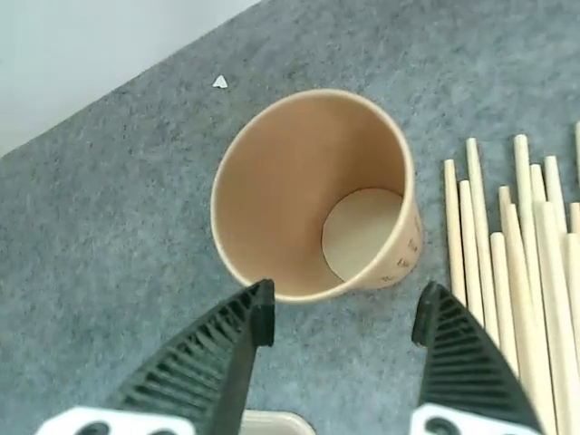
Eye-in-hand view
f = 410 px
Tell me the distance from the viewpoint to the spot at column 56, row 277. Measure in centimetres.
34.0 centimetres.

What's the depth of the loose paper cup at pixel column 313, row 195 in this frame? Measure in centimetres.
20.9 centimetres.

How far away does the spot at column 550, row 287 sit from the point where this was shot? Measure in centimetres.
18.0 centimetres.

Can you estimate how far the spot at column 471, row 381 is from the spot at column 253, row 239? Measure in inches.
4.0 inches.

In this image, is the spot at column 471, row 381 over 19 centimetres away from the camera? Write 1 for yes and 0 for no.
0

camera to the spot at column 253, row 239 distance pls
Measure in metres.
0.168 metres.

